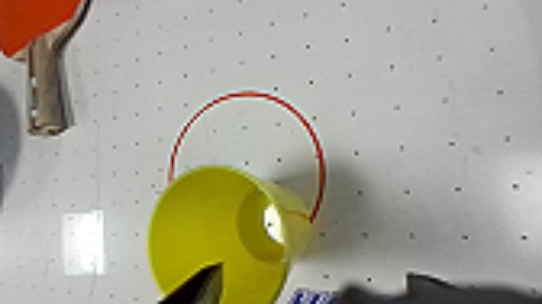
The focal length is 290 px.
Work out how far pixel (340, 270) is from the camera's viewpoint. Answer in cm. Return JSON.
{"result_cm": 17.7}
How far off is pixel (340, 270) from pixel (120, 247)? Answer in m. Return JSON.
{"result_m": 0.180}
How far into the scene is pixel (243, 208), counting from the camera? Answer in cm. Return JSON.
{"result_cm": 20.2}
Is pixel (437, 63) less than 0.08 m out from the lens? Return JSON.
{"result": false}
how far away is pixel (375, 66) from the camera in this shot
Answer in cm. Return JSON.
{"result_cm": 18.1}
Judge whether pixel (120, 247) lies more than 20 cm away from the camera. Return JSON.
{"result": true}
